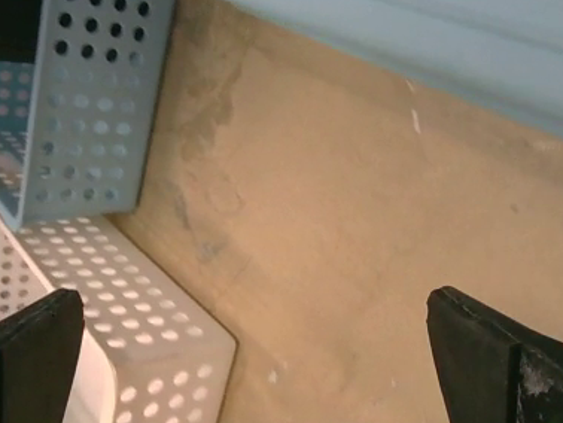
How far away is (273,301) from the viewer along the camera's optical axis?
30.3 centimetres

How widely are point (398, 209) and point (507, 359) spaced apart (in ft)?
0.474

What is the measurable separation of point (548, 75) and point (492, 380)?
0.193ft

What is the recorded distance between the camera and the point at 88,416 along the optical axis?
1.545ft

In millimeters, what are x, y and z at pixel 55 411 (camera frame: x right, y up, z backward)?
(-50, -45, -126)

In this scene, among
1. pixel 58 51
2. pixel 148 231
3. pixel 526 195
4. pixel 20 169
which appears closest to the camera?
pixel 526 195

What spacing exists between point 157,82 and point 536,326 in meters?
0.269

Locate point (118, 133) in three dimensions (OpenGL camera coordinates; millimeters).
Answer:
(-103, 49, -369)

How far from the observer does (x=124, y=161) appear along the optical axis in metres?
0.379

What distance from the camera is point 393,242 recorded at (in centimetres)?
24.6

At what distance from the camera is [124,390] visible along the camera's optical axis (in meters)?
0.266

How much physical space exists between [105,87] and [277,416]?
0.704ft

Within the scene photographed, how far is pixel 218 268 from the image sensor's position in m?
0.338

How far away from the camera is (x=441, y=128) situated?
8.97 inches

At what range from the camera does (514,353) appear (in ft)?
0.327

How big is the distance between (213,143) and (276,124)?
0.054 m

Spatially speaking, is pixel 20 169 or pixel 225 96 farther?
pixel 20 169

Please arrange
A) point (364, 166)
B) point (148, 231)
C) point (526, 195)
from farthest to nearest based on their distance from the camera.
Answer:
point (148, 231) → point (364, 166) → point (526, 195)

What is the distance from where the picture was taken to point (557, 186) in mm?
196

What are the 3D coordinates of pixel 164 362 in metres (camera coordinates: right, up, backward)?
(-0.058, -0.074, -0.282)

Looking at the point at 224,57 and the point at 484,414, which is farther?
the point at 224,57

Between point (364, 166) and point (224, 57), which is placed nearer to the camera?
point (364, 166)

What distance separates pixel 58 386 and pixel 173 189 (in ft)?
0.826
